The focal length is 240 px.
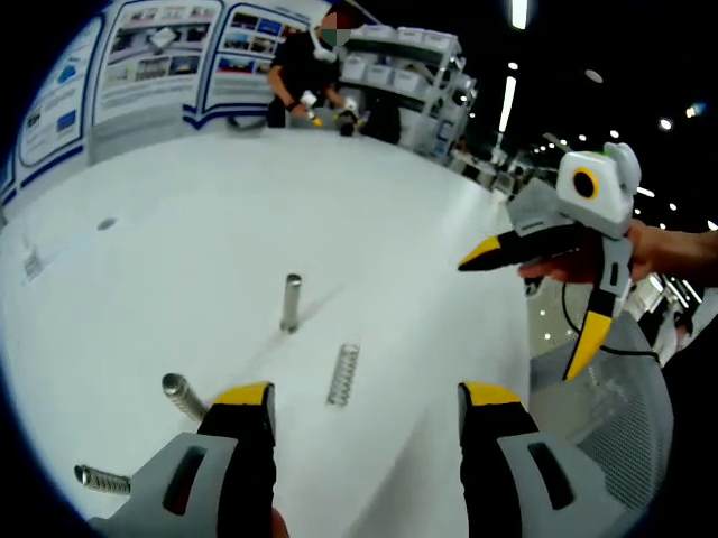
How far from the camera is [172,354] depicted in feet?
0.453

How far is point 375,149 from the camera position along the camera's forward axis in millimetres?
1084

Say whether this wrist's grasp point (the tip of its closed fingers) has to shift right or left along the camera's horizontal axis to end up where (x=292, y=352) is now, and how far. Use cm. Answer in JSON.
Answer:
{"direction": "left", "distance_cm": 6.1}

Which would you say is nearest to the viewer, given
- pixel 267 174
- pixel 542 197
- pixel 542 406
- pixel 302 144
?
pixel 542 406

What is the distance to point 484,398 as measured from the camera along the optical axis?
8.5 cm

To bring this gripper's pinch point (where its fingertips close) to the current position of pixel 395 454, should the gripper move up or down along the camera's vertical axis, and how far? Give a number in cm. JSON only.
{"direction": "down", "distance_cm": 7.3}

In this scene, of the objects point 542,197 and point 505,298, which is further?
point 542,197

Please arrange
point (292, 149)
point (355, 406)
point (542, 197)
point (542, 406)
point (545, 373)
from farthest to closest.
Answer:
point (542, 197) > point (292, 149) > point (545, 373) > point (542, 406) > point (355, 406)

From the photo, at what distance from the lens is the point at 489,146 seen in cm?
439.7

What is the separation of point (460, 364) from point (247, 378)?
7.88 inches

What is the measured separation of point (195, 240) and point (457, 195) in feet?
2.749

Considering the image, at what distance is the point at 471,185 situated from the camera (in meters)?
1.210

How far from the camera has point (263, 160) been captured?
0.523 meters

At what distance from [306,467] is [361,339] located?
12.5 centimetres

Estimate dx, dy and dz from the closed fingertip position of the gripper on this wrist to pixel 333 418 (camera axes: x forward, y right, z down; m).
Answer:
(0.034, -0.025, 0.046)

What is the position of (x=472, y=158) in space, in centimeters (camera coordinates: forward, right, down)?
(450.8, 247.6, -261.7)

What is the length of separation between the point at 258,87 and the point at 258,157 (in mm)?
1951

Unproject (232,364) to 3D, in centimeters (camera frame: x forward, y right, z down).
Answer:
(15.6, -10.1, 7.0)

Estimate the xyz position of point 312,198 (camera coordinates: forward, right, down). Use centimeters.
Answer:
(41.2, -9.2, -13.8)

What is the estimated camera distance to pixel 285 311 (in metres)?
0.181

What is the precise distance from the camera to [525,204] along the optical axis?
3.165ft

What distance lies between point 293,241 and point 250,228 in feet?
0.214

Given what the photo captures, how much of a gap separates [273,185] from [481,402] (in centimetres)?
46.4

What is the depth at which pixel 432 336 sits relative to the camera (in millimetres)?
241

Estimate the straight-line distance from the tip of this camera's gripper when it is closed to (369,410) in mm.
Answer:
66

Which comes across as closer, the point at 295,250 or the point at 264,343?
the point at 264,343

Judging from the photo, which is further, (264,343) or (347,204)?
(347,204)
